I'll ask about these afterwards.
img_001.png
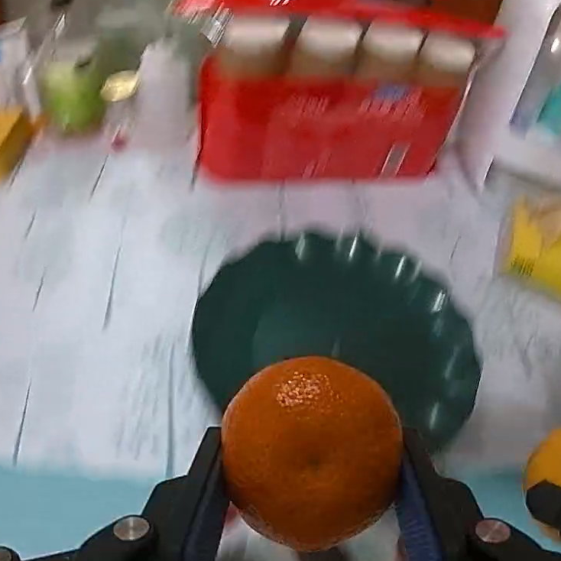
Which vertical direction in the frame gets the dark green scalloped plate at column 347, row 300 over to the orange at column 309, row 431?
down
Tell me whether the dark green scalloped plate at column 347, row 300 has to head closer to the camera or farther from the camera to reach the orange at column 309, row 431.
closer
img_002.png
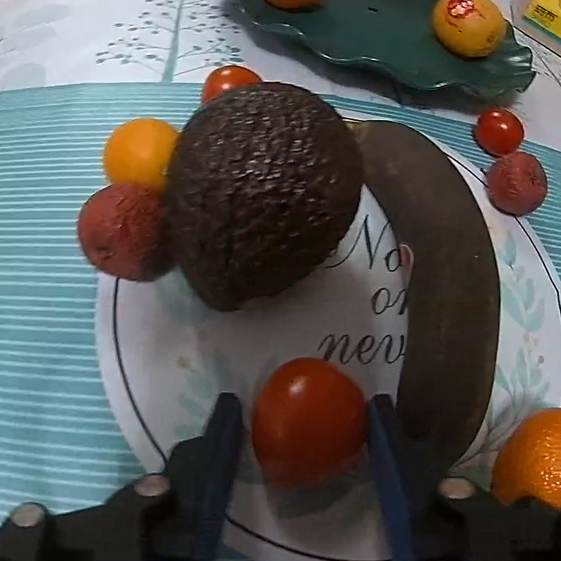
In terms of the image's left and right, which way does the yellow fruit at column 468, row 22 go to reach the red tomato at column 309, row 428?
left
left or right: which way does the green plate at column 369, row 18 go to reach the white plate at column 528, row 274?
right
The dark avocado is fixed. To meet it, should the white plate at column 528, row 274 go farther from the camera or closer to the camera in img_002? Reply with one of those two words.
closer
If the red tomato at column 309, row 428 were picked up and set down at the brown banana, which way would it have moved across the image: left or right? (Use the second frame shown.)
right
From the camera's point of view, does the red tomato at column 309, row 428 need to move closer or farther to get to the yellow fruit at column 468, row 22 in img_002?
farther
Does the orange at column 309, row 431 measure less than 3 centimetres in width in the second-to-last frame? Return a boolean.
false
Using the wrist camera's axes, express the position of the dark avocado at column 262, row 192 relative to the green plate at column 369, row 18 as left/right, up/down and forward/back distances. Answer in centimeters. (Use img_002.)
5.9 to the left, 16.9 down, 14.2 back
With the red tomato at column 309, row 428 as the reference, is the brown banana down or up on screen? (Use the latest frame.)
up
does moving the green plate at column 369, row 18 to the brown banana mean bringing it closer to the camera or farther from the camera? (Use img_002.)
closer
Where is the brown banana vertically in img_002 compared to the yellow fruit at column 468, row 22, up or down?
down
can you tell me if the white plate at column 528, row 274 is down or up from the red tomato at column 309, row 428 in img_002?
up
